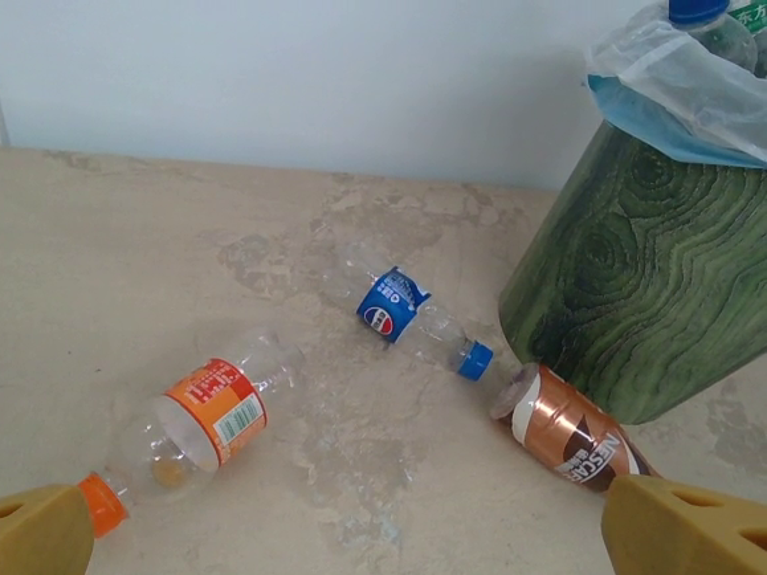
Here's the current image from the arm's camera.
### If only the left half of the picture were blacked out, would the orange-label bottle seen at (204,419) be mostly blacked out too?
yes

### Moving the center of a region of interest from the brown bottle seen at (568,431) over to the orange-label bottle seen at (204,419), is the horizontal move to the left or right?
left

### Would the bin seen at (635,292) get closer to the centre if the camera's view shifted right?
yes

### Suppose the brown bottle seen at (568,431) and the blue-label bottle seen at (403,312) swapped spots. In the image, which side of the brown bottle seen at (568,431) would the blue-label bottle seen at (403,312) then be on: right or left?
right

